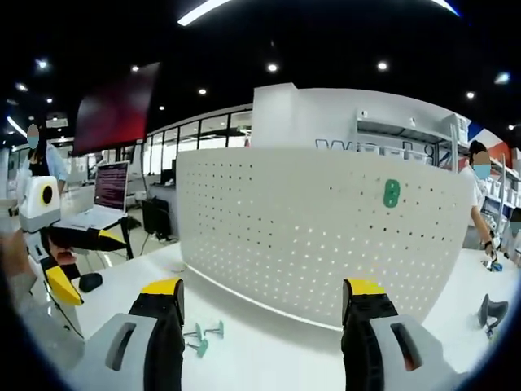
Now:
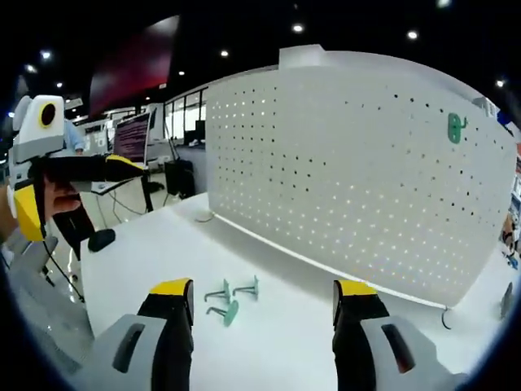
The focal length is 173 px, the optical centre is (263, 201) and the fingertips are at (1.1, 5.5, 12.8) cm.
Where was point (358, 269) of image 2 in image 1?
[321, 308]
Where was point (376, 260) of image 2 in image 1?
[336, 300]
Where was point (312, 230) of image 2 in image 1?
[276, 279]
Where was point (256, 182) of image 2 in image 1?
[225, 239]
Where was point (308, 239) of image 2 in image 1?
[273, 286]
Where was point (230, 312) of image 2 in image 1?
[202, 348]
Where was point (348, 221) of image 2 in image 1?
[307, 271]
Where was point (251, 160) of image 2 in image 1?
[220, 220]
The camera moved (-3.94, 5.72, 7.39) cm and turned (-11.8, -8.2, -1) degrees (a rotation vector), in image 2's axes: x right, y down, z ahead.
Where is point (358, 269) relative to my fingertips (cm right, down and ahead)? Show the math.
In image 1: (321, 308)
Lens distortion: too large to triangulate
Depth ≈ 27.0 cm
Right of the camera ≈ 17.9 cm
Down from the camera ≈ 12.7 cm
From the fingertips = (right, down, depth) - fingertips = (17.9, 12.7, 27.0) - (1.1, 5.5, 12.8) = (16.8, 7.2, 14.2) cm
Between the fingers? no
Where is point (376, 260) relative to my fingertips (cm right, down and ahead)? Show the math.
In image 1: (336, 300)
Lens distortion: too large to triangulate
Depth ≈ 24.4 cm
Right of the camera ≈ 20.0 cm
Down from the camera ≈ 10.4 cm
From the fingertips = (right, down, depth) - fingertips = (20.0, 10.4, 24.4) - (1.1, 5.5, 12.8) = (18.9, 4.9, 11.6) cm
Between the fingers? no
